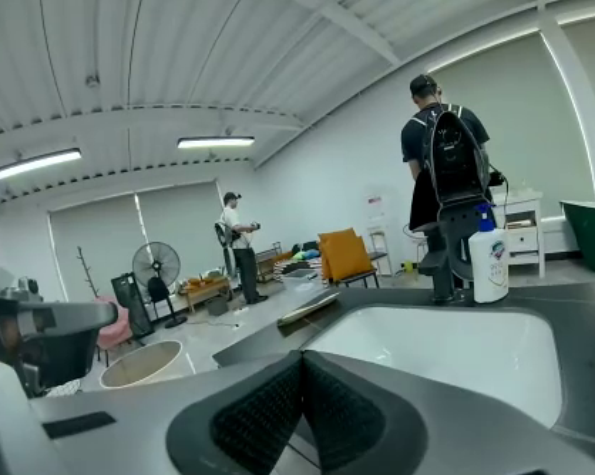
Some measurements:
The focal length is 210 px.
the basin at (440, 349) depth value: 0.3 metres.
depth of the point at (392, 208): 2.9 metres.
farther from viewpoint the point at (217, 300) vs the bottle at (490, 263): The point at (217, 300).
the point at (395, 128)/the point at (491, 246) farther from lens: The point at (395, 128).
the point at (279, 276) z distance from camera: 4.0 metres.
Euclidean the bottle at (490, 263)–the point at (395, 128): 2.9 metres.
